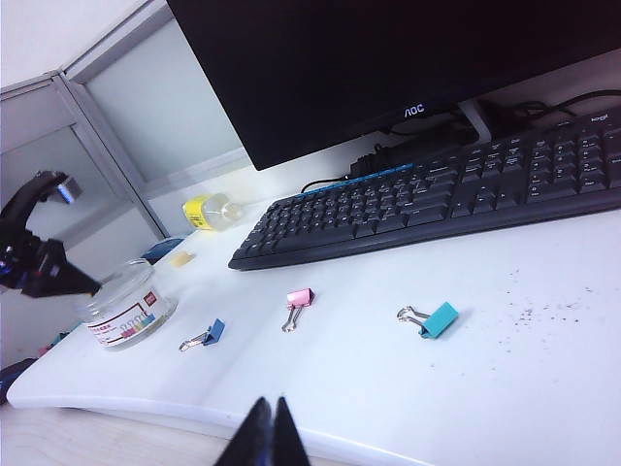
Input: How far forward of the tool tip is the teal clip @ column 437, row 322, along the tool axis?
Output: Roughly 161 millimetres.
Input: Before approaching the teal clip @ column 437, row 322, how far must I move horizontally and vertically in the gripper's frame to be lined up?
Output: It's 87 millimetres to the right and 126 millimetres down in the gripper's frame.
